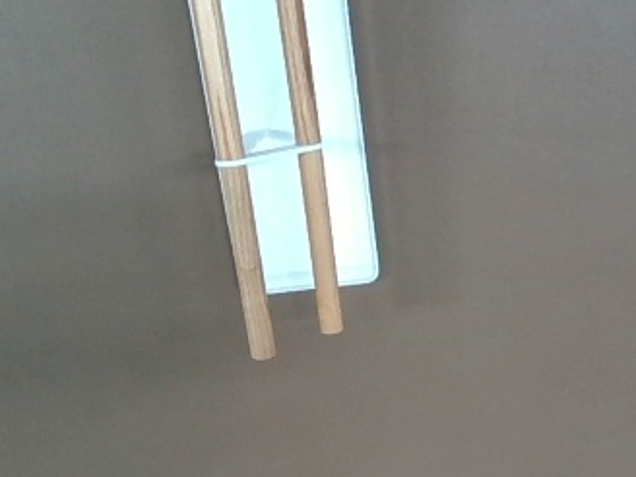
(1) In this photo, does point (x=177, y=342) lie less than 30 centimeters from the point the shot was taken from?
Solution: No.
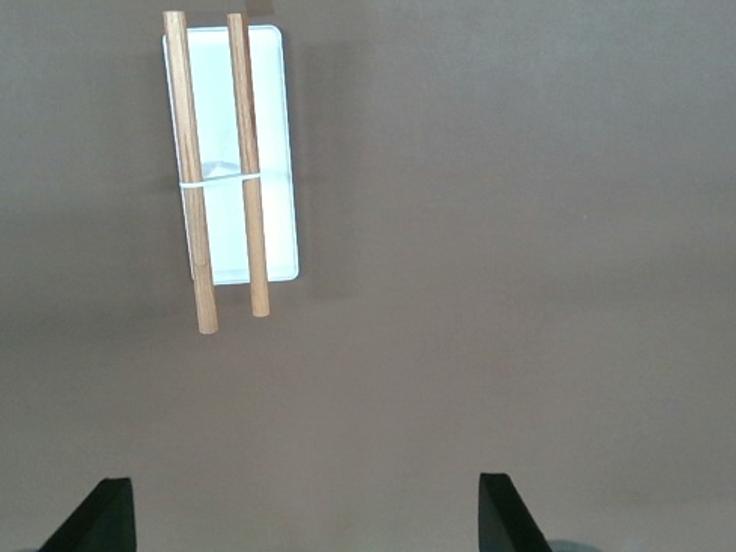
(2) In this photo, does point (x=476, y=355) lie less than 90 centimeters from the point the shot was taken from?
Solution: Yes.
